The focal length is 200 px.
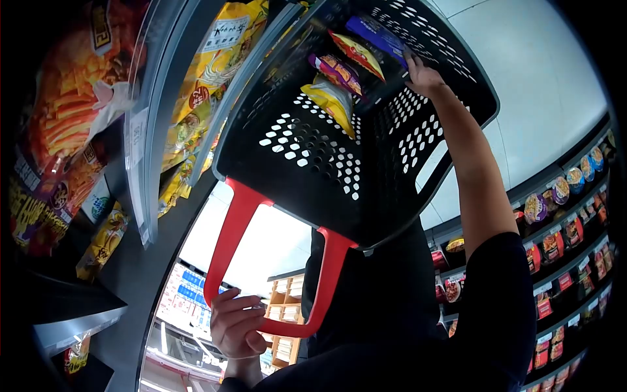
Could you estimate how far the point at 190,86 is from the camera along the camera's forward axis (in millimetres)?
201

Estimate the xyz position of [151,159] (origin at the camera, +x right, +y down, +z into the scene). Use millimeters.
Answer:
(-241, -64, 216)

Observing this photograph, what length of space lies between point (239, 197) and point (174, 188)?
0.363 metres

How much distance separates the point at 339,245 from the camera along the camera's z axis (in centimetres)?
41.9

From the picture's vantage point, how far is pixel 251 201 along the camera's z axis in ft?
1.163

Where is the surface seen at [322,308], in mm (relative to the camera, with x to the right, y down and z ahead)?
(12, 201, 350)

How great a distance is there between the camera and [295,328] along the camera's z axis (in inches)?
11.57

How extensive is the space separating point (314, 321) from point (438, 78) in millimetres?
590

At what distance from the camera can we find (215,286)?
26.9 centimetres

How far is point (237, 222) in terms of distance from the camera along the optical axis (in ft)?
1.063

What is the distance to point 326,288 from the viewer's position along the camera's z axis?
366 mm

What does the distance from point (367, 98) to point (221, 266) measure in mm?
745

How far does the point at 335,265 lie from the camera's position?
400 millimetres

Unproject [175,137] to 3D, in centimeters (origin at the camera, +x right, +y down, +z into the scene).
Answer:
(-27.9, -13.1, 31.0)

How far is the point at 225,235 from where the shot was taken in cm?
30.4
